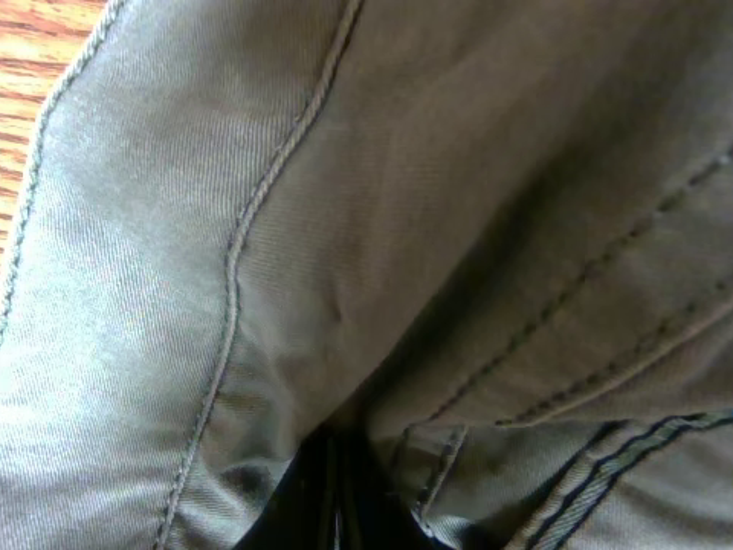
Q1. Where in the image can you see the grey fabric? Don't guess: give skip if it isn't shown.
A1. (x=309, y=182)

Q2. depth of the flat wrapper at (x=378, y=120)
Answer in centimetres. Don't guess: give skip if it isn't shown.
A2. skip

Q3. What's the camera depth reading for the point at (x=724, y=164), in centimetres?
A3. 7.6

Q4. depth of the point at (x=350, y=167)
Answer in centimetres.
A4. 8.3

